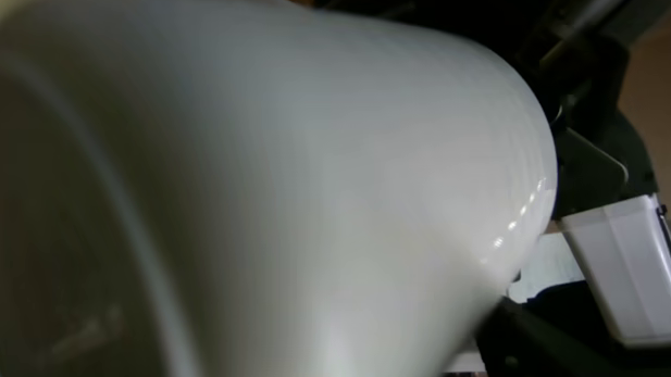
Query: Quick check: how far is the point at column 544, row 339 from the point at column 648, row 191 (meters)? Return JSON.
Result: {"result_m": 0.211}
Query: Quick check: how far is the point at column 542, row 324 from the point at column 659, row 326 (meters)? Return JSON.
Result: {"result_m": 0.312}
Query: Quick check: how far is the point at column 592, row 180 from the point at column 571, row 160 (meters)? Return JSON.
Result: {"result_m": 0.015}
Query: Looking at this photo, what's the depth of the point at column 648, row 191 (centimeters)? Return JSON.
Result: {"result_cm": 21.3}
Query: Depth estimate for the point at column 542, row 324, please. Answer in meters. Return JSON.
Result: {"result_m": 0.073}
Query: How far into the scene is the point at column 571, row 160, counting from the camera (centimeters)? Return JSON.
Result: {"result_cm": 17.9}
